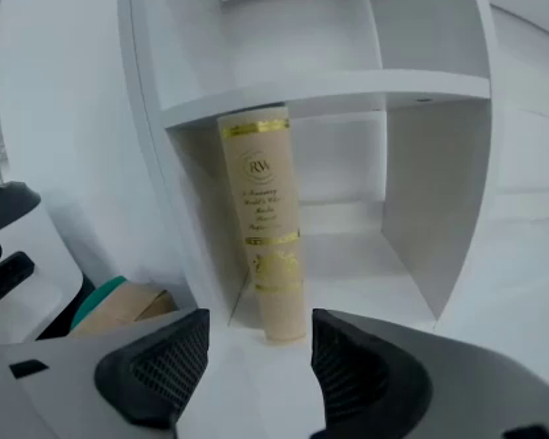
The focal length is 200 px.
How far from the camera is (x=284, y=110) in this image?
0.377 feet

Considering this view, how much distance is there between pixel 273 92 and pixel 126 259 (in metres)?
0.694

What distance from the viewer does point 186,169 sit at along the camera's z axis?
0.534ft

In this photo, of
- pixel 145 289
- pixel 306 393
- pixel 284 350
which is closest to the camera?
pixel 306 393

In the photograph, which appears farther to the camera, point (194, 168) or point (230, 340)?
point (230, 340)

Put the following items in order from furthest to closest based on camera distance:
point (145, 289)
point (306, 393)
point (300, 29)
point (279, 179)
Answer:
point (145, 289), point (300, 29), point (306, 393), point (279, 179)

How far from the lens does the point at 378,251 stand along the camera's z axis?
324 mm

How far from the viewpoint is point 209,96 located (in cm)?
12.3

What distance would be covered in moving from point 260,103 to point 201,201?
10.8 centimetres

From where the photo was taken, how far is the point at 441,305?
18.1 cm

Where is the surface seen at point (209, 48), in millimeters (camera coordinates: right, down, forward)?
(-84, -227, 205)

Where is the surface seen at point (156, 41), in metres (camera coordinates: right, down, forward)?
(-0.093, -0.143, 0.110)

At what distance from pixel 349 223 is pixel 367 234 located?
4.2 cm

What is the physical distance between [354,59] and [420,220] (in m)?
0.278

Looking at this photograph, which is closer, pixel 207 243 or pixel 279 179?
pixel 279 179

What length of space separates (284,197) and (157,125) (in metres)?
0.115

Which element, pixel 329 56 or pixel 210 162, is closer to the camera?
pixel 210 162

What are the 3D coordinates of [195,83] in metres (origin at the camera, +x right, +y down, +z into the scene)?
(-0.082, -0.143, 0.175)

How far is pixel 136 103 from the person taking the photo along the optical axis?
129mm

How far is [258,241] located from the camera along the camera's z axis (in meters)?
0.147

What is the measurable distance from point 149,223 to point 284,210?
48.1 centimetres

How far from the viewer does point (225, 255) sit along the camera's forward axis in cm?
23.3

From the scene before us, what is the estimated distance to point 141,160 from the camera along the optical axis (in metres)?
0.401
